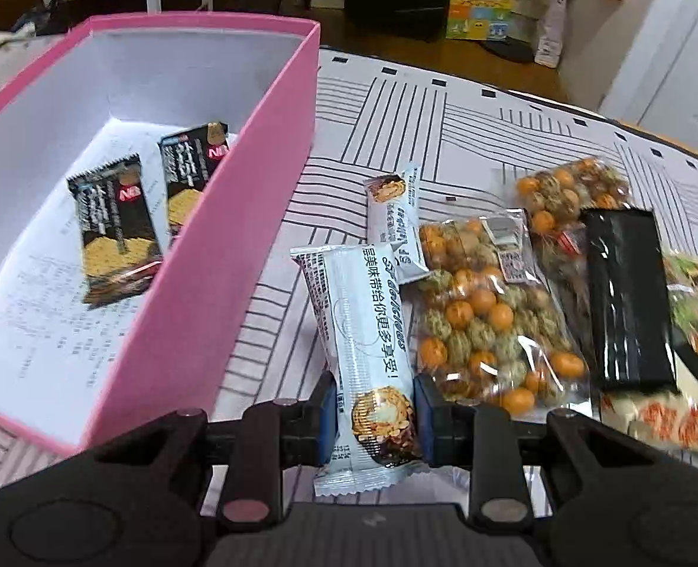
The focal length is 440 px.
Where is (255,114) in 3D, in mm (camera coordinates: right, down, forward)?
(-44, -77, 189)

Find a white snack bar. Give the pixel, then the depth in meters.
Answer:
[361, 340], 0.149 meters

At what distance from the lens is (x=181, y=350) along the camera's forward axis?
0.165 meters

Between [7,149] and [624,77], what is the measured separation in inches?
54.82

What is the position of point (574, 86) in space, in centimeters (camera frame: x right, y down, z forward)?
(78.8, -69.7, 129.6)

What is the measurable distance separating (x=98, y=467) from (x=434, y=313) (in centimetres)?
20.1

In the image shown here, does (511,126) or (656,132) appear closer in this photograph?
(511,126)

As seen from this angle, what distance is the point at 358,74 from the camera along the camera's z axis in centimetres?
42.7

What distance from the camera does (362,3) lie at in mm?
1314

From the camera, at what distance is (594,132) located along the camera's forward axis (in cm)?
41.3

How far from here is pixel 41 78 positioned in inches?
9.57

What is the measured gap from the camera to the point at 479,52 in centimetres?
144.0

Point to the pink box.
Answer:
(253, 235)

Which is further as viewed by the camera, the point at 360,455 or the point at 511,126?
the point at 511,126

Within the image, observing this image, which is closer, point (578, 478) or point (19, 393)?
point (578, 478)

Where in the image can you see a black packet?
(626, 293)

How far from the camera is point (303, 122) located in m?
0.290

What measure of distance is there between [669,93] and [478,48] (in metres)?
0.751

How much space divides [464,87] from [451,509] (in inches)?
18.41

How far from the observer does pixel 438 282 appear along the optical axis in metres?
0.256
